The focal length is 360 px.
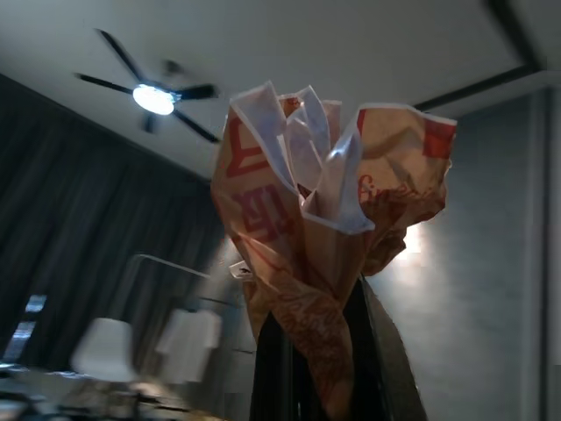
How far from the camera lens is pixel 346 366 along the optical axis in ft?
0.213

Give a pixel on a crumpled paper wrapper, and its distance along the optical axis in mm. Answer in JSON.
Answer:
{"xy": [321, 228], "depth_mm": 70}

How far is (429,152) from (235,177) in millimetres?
44

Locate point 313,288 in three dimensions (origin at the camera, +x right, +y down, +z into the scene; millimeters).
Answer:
(5, 15, 67)

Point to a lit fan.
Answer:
(153, 97)

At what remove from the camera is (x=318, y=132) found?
3.85 inches

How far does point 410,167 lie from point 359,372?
4.5cm

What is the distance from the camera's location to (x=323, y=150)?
95 mm

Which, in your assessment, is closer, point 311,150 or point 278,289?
point 278,289

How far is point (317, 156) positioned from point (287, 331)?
1.81 inches

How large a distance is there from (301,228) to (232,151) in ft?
0.079

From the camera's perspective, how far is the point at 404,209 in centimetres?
8.1

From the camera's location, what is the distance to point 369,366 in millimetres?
64

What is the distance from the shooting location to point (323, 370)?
0.212ft

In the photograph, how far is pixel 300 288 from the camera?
0.219 ft

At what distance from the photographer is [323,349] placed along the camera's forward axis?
0.065 metres

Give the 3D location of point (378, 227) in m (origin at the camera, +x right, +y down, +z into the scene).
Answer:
(0.021, 0.004, 0.082)
